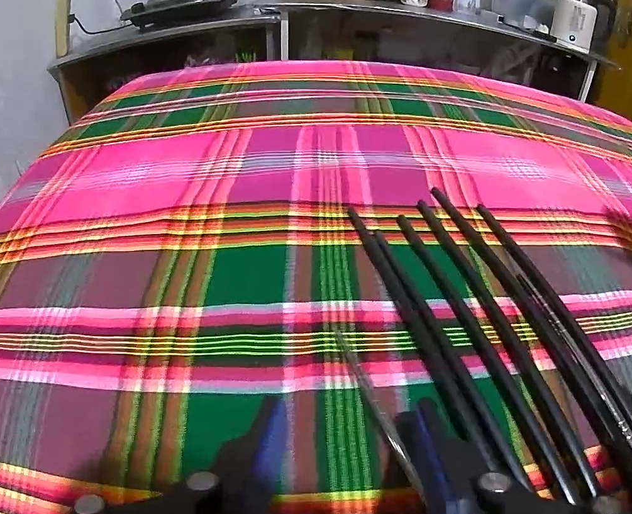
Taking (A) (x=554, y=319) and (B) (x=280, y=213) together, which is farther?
(B) (x=280, y=213)

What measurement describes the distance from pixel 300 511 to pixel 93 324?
11.7 centimetres

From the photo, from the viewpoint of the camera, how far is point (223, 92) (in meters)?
0.36

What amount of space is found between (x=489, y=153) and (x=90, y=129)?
0.35 m

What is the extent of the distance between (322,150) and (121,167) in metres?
0.14

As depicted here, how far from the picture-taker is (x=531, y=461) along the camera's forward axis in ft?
0.35

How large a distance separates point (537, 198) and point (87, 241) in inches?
10.80

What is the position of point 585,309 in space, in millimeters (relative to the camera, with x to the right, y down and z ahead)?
(132, 22, 155)

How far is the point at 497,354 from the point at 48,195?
0.970 feet

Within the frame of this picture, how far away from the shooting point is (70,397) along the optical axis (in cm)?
12.3

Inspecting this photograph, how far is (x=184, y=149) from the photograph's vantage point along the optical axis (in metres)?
0.26

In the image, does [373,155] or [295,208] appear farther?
[373,155]

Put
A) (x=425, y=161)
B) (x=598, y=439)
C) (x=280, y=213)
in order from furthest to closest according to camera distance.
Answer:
1. (x=425, y=161)
2. (x=280, y=213)
3. (x=598, y=439)

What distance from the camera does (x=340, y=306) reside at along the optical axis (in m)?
0.16

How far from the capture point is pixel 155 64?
43.21 inches

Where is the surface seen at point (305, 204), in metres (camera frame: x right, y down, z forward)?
(-0.006, -0.028, 0.207)

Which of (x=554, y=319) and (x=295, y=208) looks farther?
(x=295, y=208)

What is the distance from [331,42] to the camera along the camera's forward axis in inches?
50.03

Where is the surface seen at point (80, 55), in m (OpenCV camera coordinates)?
(-0.734, -0.646, 0.917)

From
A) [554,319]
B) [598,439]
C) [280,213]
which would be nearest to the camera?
[598,439]

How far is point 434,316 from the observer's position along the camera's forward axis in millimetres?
151

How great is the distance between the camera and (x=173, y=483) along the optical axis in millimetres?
103

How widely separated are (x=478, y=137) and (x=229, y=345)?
251 mm
